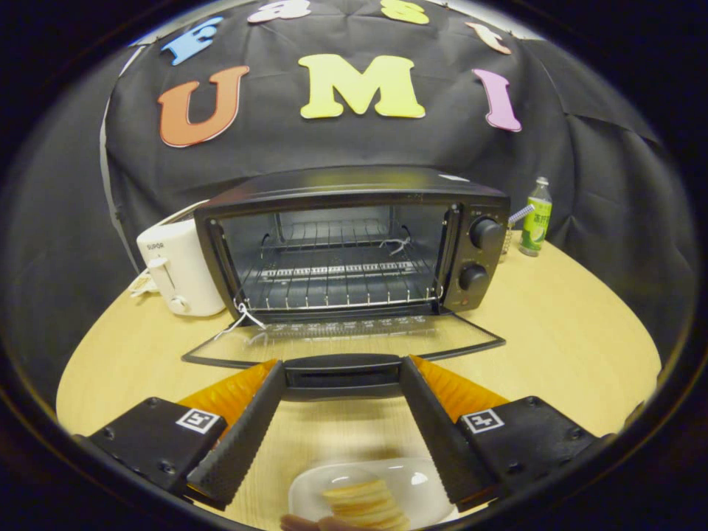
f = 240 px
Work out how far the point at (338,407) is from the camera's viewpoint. ~16.5 cm
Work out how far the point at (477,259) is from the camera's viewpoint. ~22.5 cm
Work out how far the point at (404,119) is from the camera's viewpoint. ~51.6 cm
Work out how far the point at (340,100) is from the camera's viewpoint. ~47.9 cm
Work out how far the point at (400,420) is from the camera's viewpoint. ~14.9 cm
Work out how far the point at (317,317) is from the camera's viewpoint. ~26.9 cm
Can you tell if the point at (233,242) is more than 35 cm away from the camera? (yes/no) No
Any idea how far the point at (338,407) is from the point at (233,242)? ~21.1 cm
